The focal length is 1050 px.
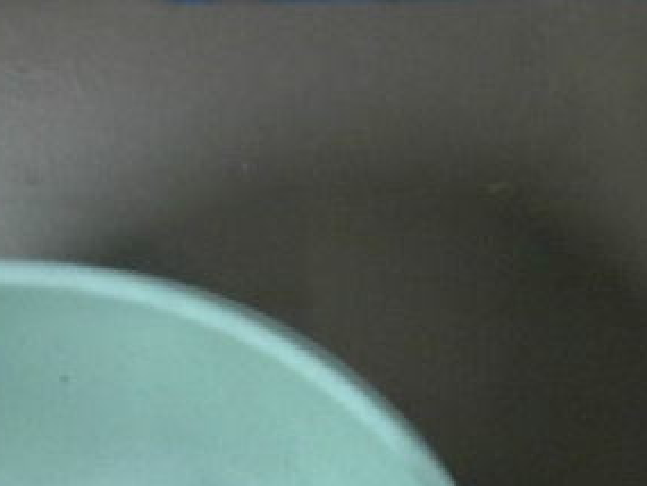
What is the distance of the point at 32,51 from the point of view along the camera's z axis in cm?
18.3

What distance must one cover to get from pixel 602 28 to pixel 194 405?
0.297 ft

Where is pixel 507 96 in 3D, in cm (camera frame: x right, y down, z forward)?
(3.0, -2.4, 17.1)

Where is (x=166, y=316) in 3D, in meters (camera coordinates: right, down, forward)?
(-0.025, 0.012, 0.170)

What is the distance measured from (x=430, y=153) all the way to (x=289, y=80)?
0.084 ft

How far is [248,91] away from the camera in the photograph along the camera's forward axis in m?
0.18

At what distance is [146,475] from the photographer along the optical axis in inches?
7.19

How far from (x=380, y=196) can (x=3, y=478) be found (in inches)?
3.18

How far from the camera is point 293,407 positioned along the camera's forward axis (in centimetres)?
17.0

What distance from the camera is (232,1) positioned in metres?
0.18

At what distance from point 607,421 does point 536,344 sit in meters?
0.02

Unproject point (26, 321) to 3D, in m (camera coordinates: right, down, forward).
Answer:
(-0.046, 0.013, 0.171)

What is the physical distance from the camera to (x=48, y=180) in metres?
0.19

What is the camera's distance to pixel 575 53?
0.17m

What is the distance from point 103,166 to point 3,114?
1.8 cm

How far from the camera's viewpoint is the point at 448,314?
17.8 centimetres

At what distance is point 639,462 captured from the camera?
177 mm

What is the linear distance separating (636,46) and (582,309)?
0.144ft
